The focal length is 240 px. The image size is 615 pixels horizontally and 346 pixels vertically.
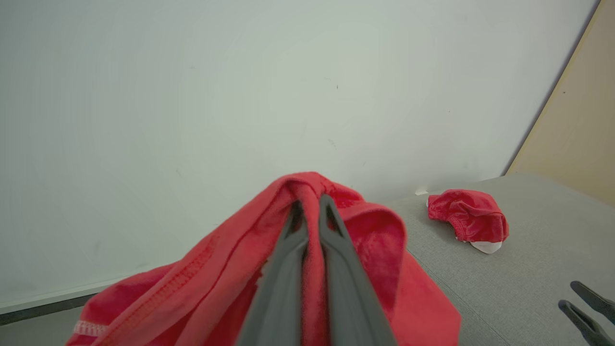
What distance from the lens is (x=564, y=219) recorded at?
0.64 m

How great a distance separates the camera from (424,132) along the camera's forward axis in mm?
916

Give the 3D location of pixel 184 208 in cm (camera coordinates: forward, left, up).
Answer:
(62.0, 32.9, -6.8)

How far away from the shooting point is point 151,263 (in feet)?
2.14

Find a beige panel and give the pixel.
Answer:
[576,120]

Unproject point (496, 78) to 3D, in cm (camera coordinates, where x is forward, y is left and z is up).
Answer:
(95.1, -78.7, 44.0)

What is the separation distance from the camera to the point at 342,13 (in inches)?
21.99

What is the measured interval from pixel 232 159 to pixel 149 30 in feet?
1.02

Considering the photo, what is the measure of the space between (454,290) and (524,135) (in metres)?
1.47

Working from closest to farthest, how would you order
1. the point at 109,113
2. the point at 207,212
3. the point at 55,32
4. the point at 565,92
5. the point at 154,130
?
1. the point at 55,32
2. the point at 109,113
3. the point at 154,130
4. the point at 207,212
5. the point at 565,92

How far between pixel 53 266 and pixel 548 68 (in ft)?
6.80

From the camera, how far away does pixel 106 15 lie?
1.242ft

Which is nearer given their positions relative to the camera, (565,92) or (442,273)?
(442,273)

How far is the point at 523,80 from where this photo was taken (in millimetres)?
1064

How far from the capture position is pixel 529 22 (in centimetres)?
87.2

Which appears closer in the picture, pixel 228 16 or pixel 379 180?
pixel 228 16

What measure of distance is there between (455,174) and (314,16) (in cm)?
107.0

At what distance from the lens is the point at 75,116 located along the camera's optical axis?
426 millimetres
